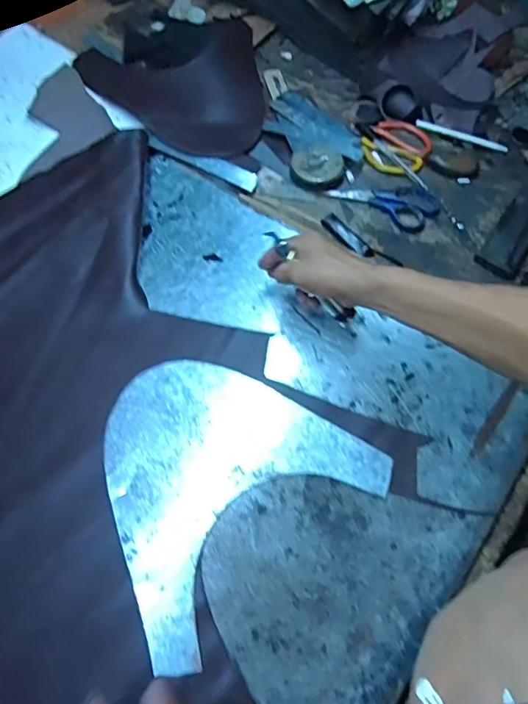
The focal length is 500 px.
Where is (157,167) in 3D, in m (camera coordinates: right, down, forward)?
(-0.154, -0.265, 0.717)

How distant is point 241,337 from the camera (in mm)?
616

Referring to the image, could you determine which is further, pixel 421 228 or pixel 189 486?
pixel 421 228

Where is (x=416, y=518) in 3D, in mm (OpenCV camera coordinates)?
(157, 172, 514)

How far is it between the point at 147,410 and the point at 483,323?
1.201 ft

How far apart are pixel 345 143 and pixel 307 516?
20.71 inches

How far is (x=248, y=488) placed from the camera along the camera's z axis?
0.537m

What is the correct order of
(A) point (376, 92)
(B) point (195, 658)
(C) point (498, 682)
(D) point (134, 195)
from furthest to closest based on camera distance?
(A) point (376, 92), (D) point (134, 195), (B) point (195, 658), (C) point (498, 682)

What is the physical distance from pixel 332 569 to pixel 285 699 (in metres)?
0.120

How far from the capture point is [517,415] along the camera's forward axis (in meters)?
0.539

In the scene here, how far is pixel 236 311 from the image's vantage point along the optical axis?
2.058 ft

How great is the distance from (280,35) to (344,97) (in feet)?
0.596

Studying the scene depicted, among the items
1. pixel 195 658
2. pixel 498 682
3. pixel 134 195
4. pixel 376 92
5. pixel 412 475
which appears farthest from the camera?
pixel 376 92

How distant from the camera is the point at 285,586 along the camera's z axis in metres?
0.498

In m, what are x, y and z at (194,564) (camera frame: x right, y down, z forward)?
(-0.071, 0.216, 0.506)

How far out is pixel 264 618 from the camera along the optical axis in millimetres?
487

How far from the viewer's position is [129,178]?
67.5cm

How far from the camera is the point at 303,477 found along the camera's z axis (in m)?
0.538

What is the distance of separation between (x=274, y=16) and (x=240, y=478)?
0.788m

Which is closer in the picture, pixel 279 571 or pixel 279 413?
pixel 279 571

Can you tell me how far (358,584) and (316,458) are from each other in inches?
5.13

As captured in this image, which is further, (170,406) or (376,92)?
(376,92)

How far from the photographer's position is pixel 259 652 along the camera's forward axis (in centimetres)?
47.6
